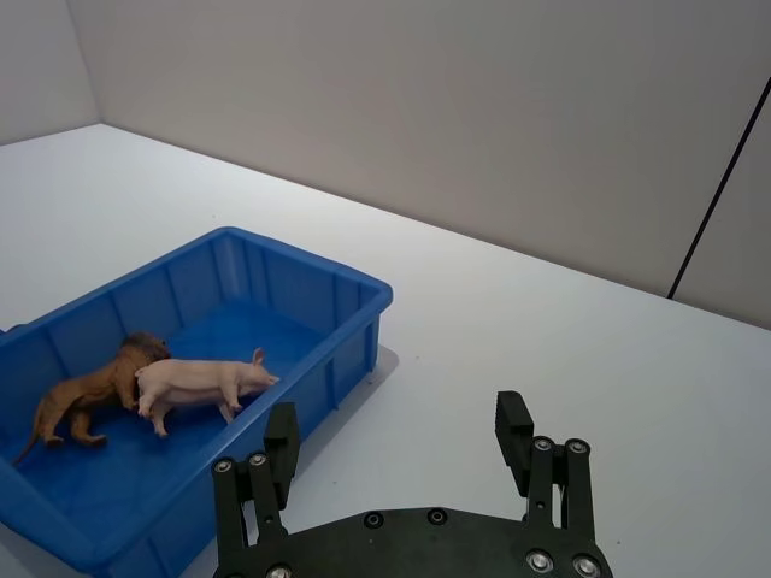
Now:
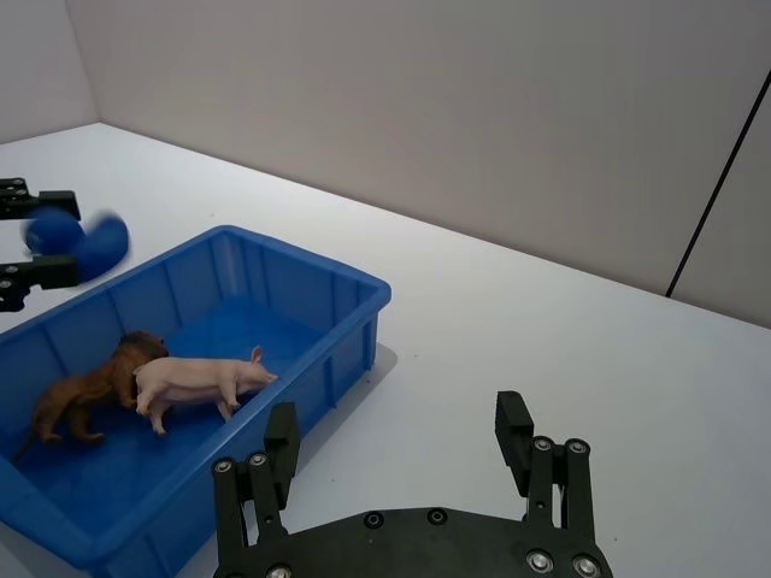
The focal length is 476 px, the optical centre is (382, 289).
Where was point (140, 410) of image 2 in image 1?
[142, 412]
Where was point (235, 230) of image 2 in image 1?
[237, 231]
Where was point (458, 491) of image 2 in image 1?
[460, 493]
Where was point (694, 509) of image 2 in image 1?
[696, 512]
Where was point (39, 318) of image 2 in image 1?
[41, 320]
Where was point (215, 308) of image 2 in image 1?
[216, 310]
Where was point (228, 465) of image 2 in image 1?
on the gripper
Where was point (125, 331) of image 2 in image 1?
[127, 333]
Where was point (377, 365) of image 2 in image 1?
[379, 367]
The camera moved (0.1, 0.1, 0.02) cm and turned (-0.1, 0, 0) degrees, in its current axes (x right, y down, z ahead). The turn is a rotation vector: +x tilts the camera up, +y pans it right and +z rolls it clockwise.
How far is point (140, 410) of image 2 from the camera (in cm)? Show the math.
In image 1: (142, 412)
Lens distortion: small
With the camera's turn undone = (142, 412) rotated by (0.1, 0, 0) degrees = (142, 411)
Shift in x = 142 - 140 = 2 px, too small to triangulate
Depth by eye ~ 29.8 cm
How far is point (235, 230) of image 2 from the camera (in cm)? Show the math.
In image 1: (237, 231)
Lens distortion: small
With the camera's turn undone = (237, 231) rotated by (0.1, 0, 0) degrees = (237, 230)
Shift in x = 237 - 235 = 2 px, too small to triangulate
Depth by eye ~ 40.9 cm
